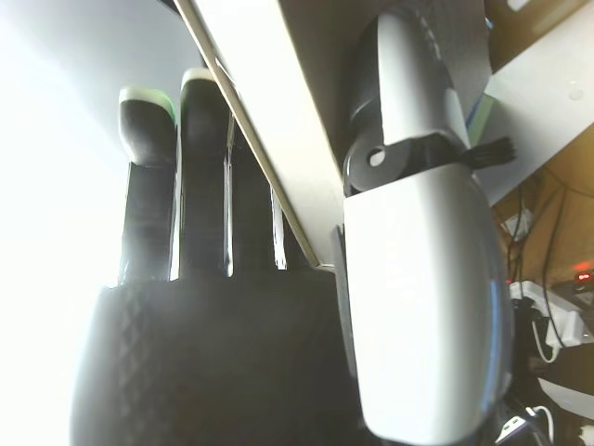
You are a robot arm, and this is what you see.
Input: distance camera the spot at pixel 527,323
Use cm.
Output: 58.0 cm
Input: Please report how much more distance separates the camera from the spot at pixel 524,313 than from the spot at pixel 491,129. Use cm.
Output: 22.2 cm
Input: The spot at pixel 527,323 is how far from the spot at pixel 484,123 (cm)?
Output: 46.0 cm
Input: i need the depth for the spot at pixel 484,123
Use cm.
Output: 34.6 cm
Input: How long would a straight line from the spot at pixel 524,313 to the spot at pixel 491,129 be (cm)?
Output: 42.3 cm
